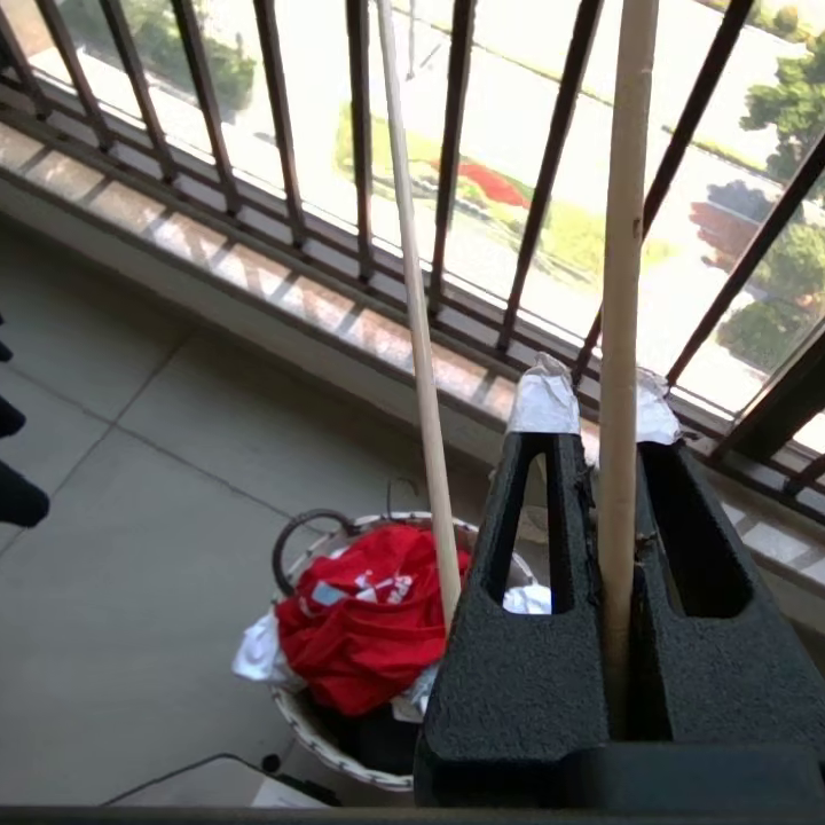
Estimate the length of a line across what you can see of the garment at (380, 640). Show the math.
Real size ≈ 17.9 cm
Endpoints: (337, 556), (405, 688)
Apparent size = sqrt((405 - 337)^2 + (688 - 556)^2) = 148 px
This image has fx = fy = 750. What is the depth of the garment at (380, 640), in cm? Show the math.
Distance from the camera = focal length * real size / apparent size = 750 * 17.9 / 148 = 90.7 cm
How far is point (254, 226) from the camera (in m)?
1.223
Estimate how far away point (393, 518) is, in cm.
103.4
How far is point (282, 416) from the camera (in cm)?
142.5
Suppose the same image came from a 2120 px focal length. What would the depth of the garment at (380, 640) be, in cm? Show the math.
Distance from the camera = focal length * real size / apparent size = 2120 * 17.9 / 148 = 256.4 cm
